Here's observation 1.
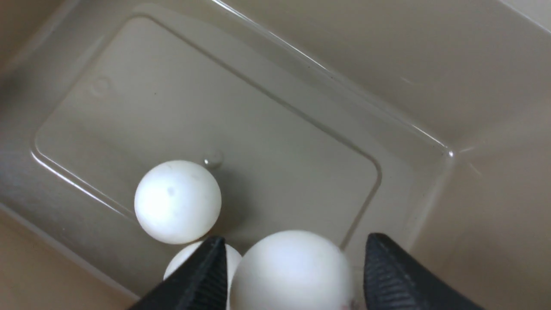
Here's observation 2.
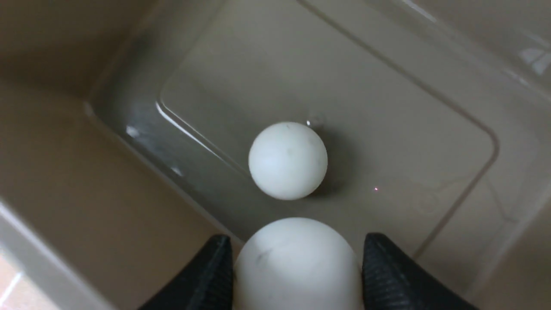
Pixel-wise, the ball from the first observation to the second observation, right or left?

right

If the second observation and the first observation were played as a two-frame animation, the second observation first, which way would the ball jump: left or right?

left

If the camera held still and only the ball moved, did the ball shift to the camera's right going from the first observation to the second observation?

yes

